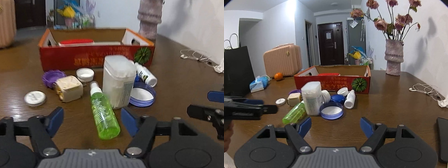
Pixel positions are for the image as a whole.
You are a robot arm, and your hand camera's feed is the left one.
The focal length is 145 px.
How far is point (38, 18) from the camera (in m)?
4.302
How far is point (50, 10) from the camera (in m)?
3.988
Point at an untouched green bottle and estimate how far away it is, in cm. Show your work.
Pixel: (104, 115)
Endpoints: (92, 112), (112, 107)
Span in the image = sqrt((112 - 92)^2 + (112 - 107)^2) = 21 px
Actual span ≈ 3.2 cm
Distance = focal length * actual span / span in the image = 145 * 3.2 / 21 = 22.1 cm
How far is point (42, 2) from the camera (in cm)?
408.3
